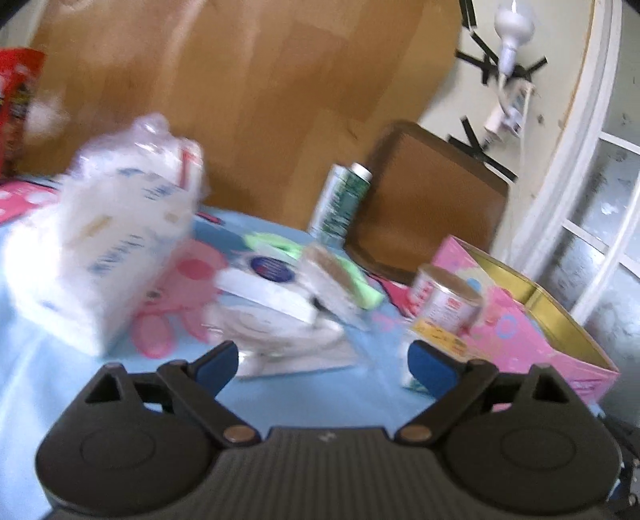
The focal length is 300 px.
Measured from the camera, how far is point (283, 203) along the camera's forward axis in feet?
1.490

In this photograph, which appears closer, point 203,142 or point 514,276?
point 203,142

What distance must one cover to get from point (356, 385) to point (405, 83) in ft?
1.405

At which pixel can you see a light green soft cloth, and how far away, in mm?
[366, 293], 302 mm

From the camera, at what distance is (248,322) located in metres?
0.186

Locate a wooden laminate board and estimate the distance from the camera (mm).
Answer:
(280, 104), 373 mm

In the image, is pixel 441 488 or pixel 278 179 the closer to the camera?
pixel 441 488

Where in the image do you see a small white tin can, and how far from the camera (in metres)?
(444, 300), 0.283 metres

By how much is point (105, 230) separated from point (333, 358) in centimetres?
16.8

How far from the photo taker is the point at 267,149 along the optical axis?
406 mm

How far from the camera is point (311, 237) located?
429mm

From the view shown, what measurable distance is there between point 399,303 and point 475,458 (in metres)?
0.283

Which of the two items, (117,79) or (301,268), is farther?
(117,79)

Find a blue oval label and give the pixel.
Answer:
(273, 269)

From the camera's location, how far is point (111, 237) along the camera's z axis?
0.131 metres

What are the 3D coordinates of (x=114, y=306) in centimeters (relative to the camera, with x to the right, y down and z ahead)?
(-10.9, 1.6, 12.4)

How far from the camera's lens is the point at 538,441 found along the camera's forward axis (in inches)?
1.84

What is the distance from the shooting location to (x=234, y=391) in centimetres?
14.9

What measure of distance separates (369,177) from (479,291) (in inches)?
8.79

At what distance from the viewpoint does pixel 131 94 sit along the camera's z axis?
0.304 m

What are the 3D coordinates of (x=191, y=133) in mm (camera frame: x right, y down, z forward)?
(-196, -205, 363)
